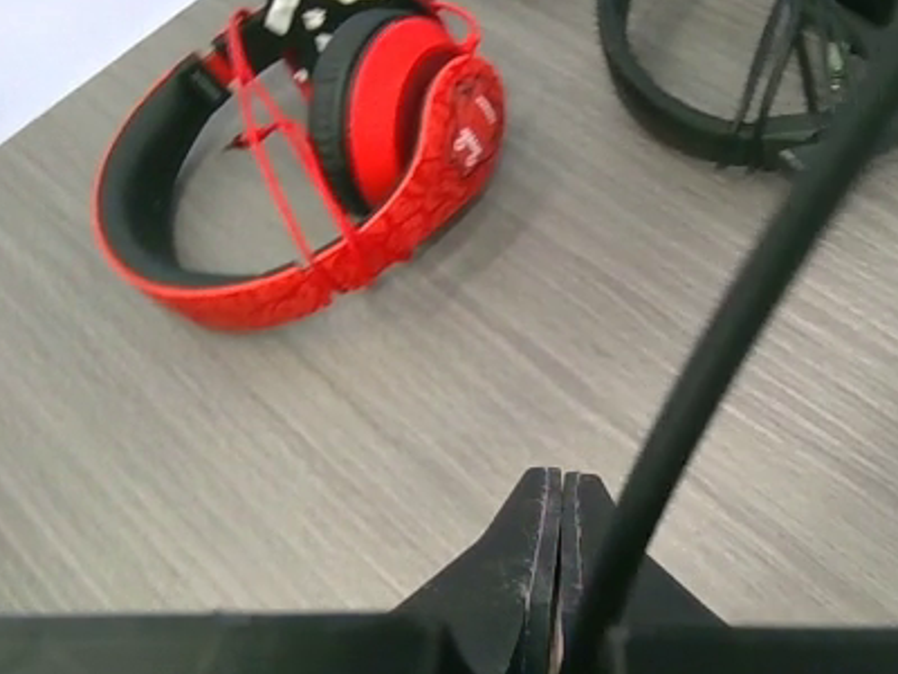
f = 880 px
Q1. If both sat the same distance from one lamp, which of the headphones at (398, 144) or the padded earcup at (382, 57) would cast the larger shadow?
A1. the headphones

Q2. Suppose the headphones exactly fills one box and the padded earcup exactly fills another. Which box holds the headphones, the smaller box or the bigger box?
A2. the bigger box

